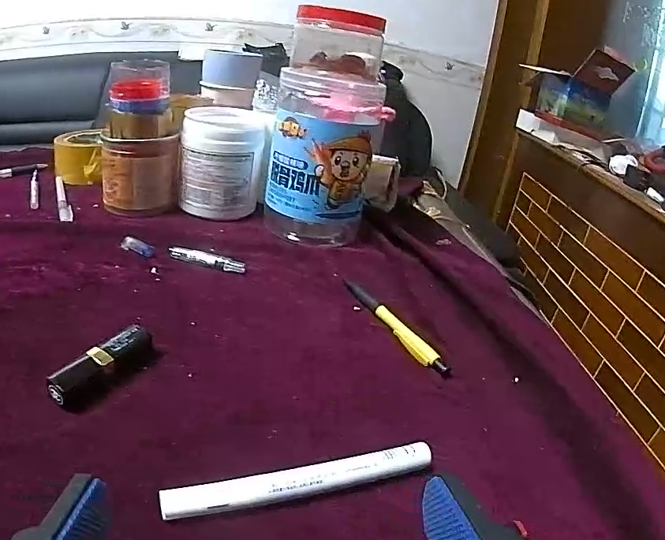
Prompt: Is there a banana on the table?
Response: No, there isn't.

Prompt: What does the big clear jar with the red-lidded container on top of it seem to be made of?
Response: Clear plastic

Prompt: What's the range from the camera to the black lipstick near (99, 367)? Reply in plain English.
Response: Measured from the camera, the black lipstick near (99, 367) is 0.247 metres away.

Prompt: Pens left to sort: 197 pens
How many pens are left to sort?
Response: There are 197 pens left to sort.

Prompt: Work out how far the yellow pen near (400, 328) is from the camera's viewpoint. Reply in plain English.
Response: Looking through the camera, the yellow pen near (400, 328) is about 0.357 metres away.

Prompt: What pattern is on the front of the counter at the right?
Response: A brick pattern

